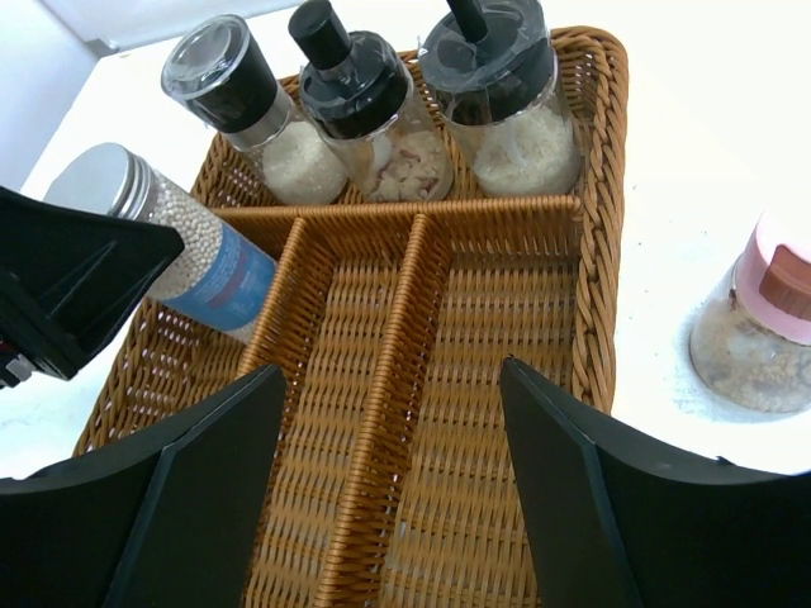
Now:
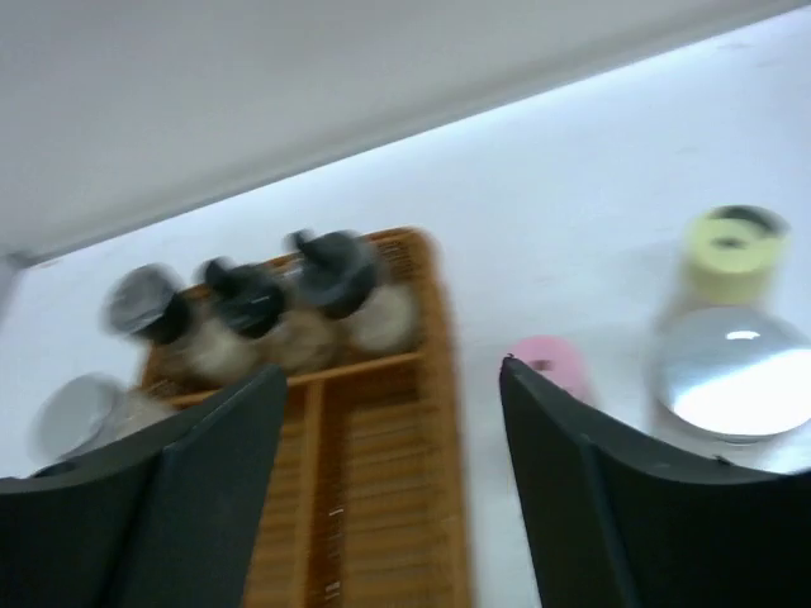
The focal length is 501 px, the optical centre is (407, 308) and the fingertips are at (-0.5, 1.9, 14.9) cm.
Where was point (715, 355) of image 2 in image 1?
out of view
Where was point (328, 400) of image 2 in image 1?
[431, 245]
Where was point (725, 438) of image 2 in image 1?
out of view
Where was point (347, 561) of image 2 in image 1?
[417, 453]
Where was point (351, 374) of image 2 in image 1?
[469, 212]
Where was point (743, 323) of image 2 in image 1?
out of view
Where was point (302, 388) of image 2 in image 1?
[395, 220]
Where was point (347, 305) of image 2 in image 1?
[488, 107]
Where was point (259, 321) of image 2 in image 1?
[358, 110]
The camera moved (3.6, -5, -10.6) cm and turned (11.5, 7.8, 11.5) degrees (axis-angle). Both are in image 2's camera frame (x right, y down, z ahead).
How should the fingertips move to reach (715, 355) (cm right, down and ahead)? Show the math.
In image 1: out of view, so can't triangulate
Estimated depth ~ 20.9 cm
Right of the camera ~ 13.0 cm
Down from the camera ~ 2.0 cm
Offset = (right, down, depth) - fingertips = (13.0, 2.0, 20.9) - (-0.5, 1.9, 14.9) = (13.5, 0.1, 6.0) cm
Would closing now pinch that exact spot? no
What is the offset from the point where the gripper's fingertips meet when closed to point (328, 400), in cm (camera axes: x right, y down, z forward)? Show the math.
In image 1: (431, 245)
Lens distortion: small
With the camera's turn undone = (431, 245) rotated by (-11.5, -7.8, -11.5) degrees = (360, 349)
Disparity in y = 349 - 400 = -51 px
Pixels from centre = 349 - 308 = 41 px
Depth = (focal length * move down - pixels from centre * move ahead) / disparity = (501 * (-5) - 41 * (-10.6)) / (-51) = (-2505 - (-434.6)) / (-51) = -2070.4 / (-51) = 40.6 cm
Right of the camera = (x - centre x) * depth / focal length = (328 - 407) * 40.6 / 501 = -6.4 cm
Down from the camera = (y - centre y) * depth / focal length = (400 - 308) * 40.6 / 501 = 7.5 cm
Offset = (right, down, depth) - fingertips = (-6.4, 7.5, 40.6) - (-0.5, 1.9, 14.9) = (-5.9, 5.6, 25.7) cm
Would closing now pinch that exact spot? no
